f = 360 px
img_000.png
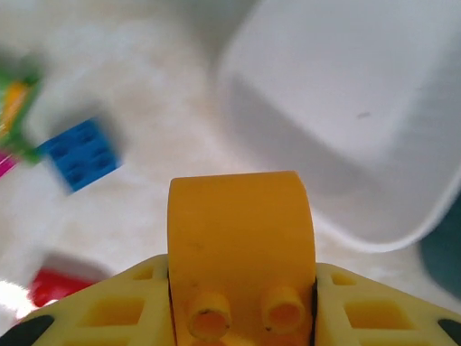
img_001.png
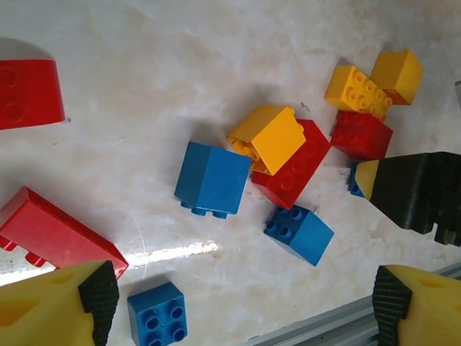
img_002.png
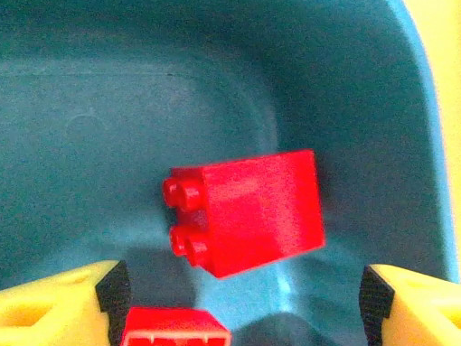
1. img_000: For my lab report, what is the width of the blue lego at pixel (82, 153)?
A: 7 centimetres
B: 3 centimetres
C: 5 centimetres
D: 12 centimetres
B
